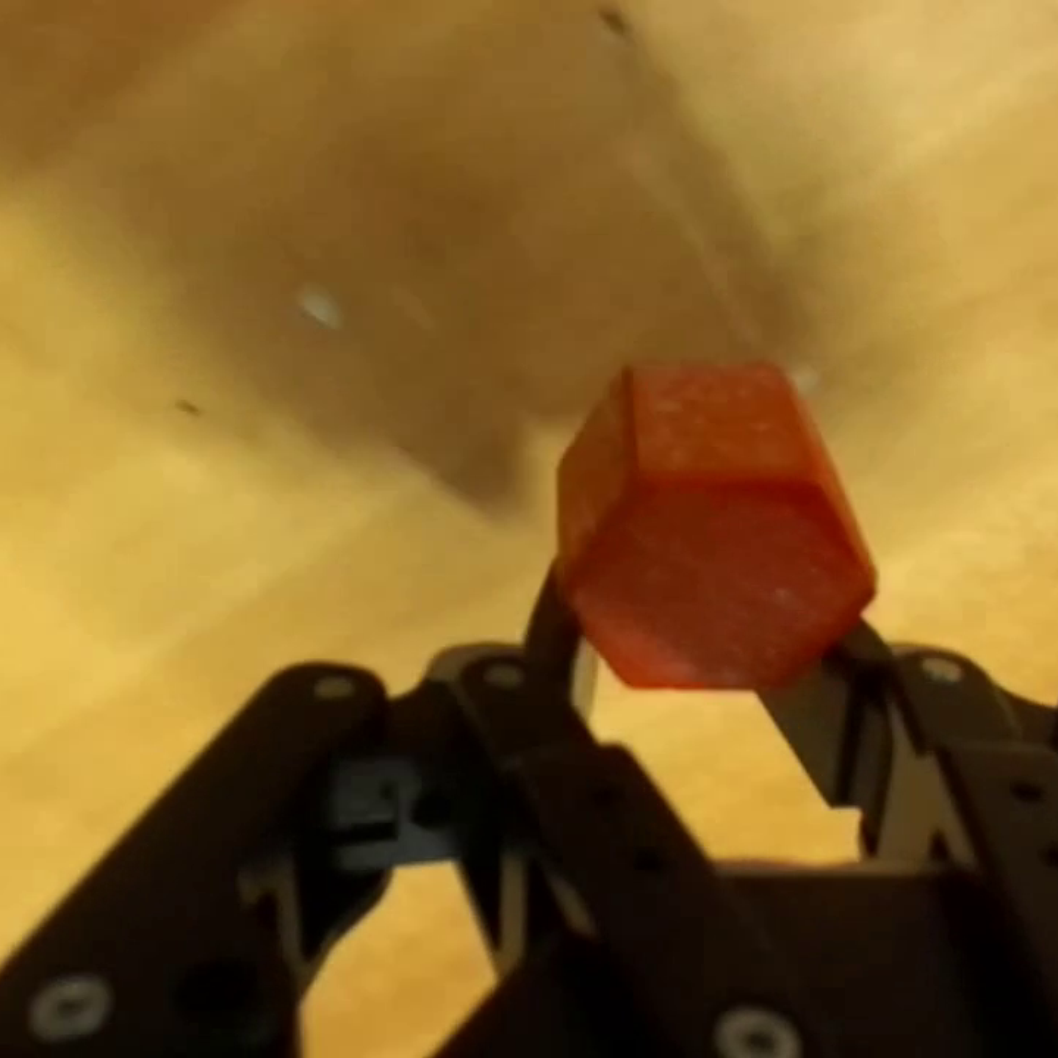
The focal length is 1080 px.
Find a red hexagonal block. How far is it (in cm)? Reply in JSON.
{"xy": [717, 575], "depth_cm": 13.0}
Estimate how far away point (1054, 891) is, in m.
0.08
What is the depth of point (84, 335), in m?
0.16
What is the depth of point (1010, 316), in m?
0.18
